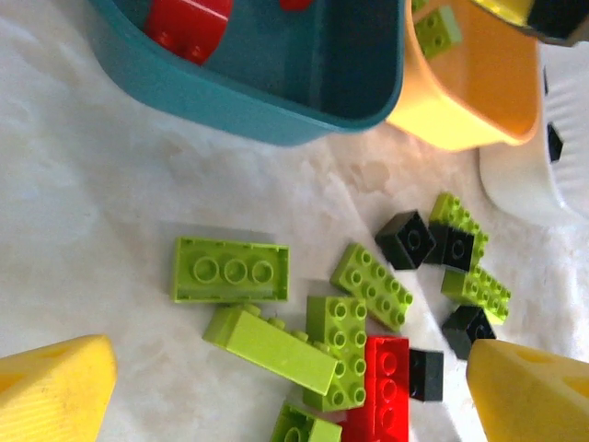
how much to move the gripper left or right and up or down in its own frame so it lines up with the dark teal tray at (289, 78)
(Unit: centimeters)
0.2 cm left, 5.4 cm up.
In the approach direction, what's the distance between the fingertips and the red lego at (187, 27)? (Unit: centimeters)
11.8 cm.
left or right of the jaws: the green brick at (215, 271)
Left.
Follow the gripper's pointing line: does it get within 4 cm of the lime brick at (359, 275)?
No.
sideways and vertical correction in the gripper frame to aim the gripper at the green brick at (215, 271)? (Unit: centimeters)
3.8 cm left, 3.0 cm down.
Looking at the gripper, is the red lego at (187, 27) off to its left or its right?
Left.
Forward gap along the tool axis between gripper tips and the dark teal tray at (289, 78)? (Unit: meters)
0.186 m.
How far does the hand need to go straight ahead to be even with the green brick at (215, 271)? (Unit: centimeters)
8.5 cm.
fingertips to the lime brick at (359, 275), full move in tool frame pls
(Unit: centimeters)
4.4 cm right, 6.1 cm down, 12.7 cm forward.
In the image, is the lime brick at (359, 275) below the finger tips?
No.
